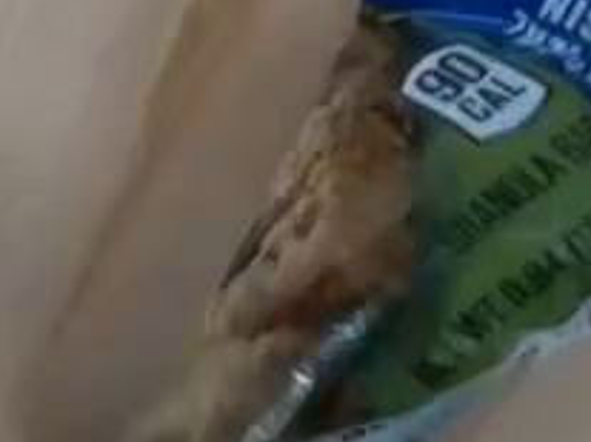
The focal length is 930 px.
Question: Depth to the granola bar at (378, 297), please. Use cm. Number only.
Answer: 8.6

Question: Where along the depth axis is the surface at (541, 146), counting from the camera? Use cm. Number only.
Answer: 8.7

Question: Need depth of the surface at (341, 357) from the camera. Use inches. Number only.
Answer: 3.4

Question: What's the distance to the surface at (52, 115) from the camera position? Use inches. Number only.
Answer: 3.8

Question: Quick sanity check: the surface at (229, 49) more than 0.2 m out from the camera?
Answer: No

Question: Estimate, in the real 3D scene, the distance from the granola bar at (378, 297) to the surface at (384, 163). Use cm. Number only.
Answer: 1.3

